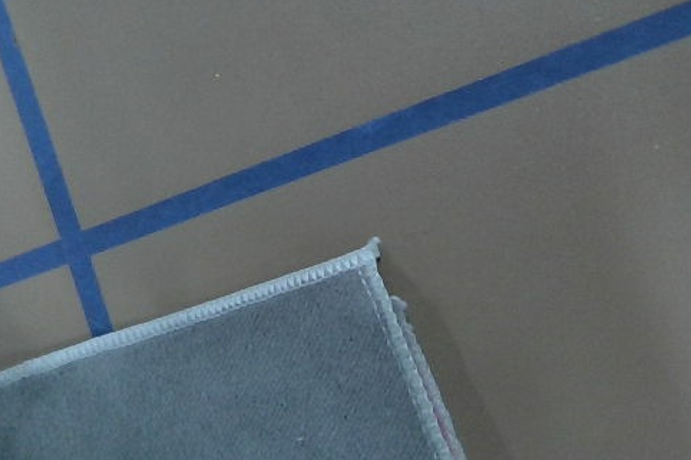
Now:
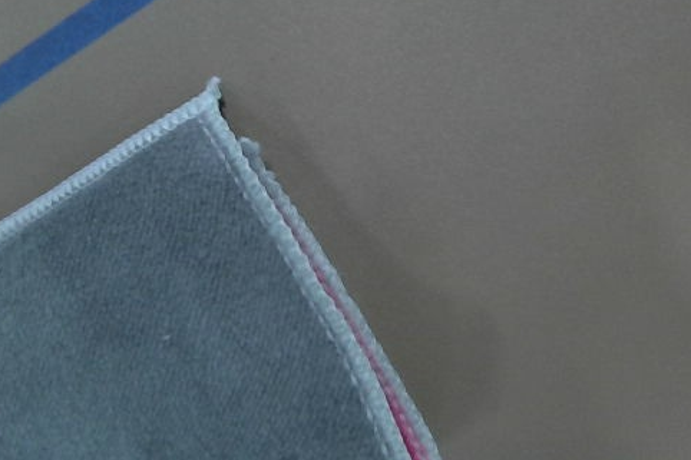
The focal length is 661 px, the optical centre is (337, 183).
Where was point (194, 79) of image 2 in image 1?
[358, 234]
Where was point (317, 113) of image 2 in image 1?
[454, 284]
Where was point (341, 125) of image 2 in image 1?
[473, 298]
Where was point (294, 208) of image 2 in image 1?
[423, 356]
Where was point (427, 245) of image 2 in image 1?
[526, 409]
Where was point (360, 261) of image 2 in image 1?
[467, 409]
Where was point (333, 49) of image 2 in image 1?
[477, 236]
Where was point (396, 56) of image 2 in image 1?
[528, 254]
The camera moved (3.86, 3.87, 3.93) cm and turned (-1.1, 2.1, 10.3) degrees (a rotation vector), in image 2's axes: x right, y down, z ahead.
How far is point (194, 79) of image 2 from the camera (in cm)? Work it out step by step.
In image 1: (358, 234)
Lens distortion: small
With the camera's turn undone = (358, 234) rotated by (1.1, -2.1, -10.3) degrees = (342, 219)
Shift in x = 342 - 194 = 148 px
Pixels from centre = 342 - 337 = 5 px
Depth = (focal length · move right - pixels from centre · move ahead) / shift = (661 · 3.86 - 5 · 3.93) / 148 = (2551.46 - 19.65) / 148 = 2531.81 / 148 = 17.1 cm
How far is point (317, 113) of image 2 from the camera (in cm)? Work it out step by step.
In image 1: (454, 284)
Lens distortion: small
With the camera's turn undone = (454, 284) rotated by (1.1, -2.1, -10.3) degrees = (444, 250)
Shift in y = 250 - 113 = 137 px
Pixels from centre = 250 - 183 = 67 px
Depth = (focal length · move down - pixels from centre · move ahead) / shift = (661 · 3.87 - 67 · 3.93) / 137 = (2558.07 - 263.31) / 137 = 2294.76 / 137 = 16.8 cm
